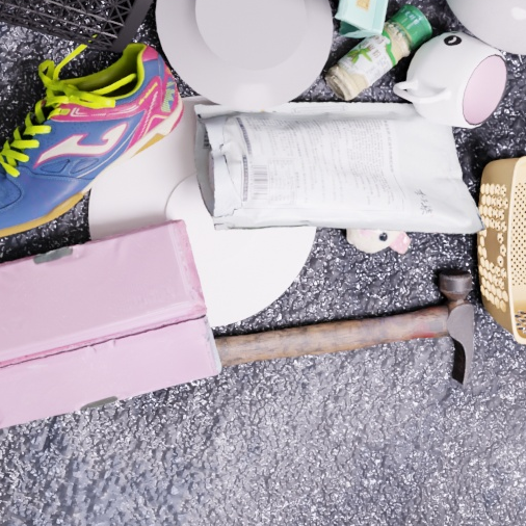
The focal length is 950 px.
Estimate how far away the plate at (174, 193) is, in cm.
92.2
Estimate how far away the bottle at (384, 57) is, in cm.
93.2
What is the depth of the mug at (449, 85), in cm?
91.6
